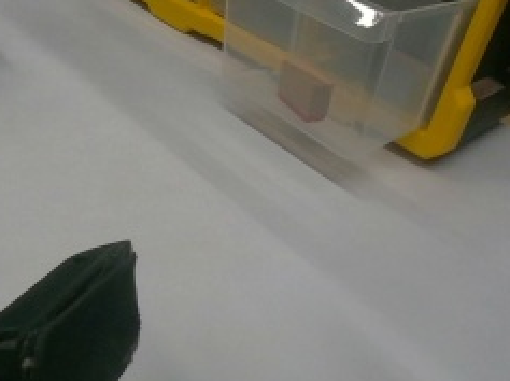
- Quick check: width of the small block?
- 23 millimetres
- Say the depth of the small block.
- 258 millimetres
